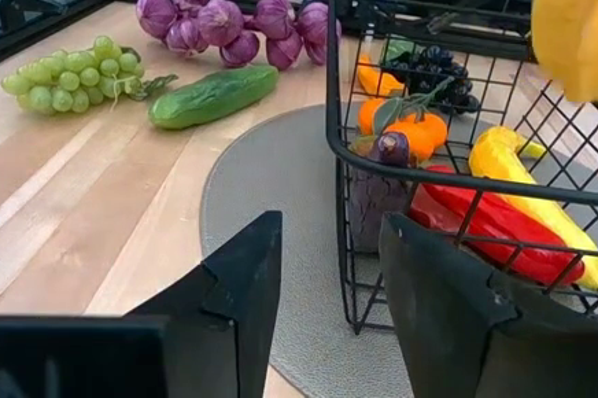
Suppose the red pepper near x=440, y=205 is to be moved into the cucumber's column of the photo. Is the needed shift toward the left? yes
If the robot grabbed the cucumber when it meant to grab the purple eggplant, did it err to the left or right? left
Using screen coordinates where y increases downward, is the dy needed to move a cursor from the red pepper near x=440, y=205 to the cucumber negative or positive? negative
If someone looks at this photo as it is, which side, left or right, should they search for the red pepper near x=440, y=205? right
